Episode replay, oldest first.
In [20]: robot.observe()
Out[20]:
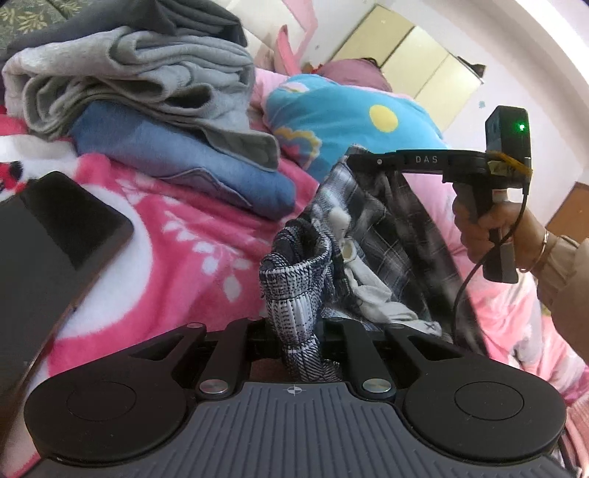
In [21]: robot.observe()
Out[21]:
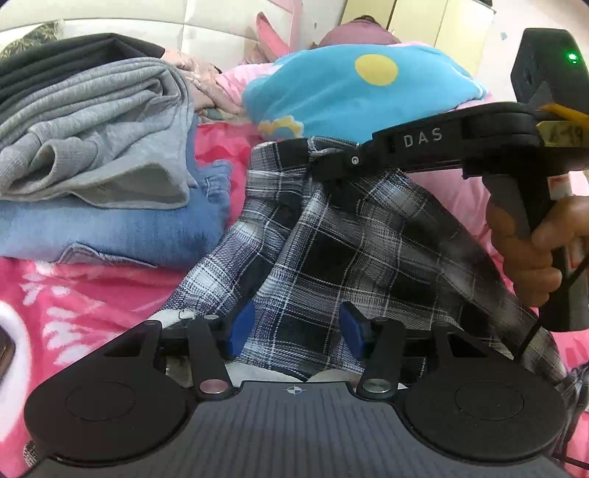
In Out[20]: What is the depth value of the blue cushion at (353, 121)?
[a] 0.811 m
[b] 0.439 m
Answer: [b]
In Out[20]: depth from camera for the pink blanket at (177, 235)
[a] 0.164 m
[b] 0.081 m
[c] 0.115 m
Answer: [a]
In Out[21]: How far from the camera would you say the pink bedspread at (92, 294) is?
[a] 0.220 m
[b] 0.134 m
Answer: [b]
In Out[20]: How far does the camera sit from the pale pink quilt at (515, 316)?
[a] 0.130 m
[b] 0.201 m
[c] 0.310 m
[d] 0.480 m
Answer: [d]
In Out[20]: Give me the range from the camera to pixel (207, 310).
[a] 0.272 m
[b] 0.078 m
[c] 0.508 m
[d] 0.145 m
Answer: [d]
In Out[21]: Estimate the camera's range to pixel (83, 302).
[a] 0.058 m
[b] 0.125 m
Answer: [b]
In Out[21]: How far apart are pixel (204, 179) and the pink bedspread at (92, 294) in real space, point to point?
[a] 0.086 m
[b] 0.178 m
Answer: [b]
